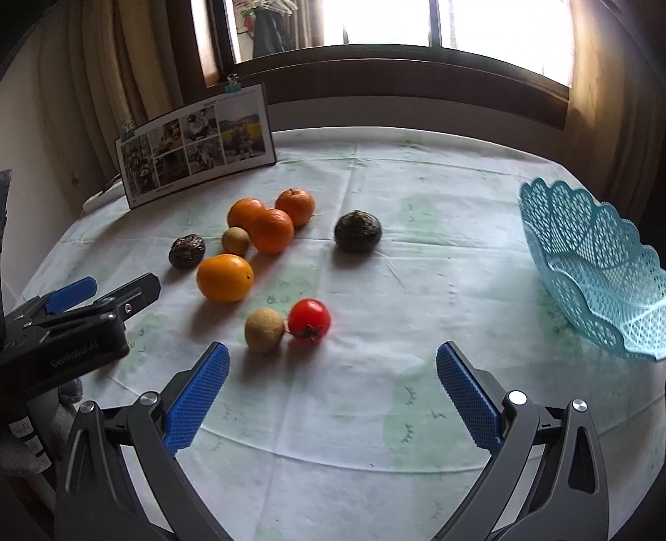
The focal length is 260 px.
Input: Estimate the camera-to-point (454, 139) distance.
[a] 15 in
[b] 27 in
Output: a
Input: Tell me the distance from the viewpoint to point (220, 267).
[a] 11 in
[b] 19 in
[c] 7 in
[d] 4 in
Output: c
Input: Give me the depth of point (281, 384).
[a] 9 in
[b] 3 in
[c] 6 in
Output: c
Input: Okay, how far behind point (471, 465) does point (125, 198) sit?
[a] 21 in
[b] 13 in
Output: b
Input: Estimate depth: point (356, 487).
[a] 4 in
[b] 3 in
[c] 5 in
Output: a
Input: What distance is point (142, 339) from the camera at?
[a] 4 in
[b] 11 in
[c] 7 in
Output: c
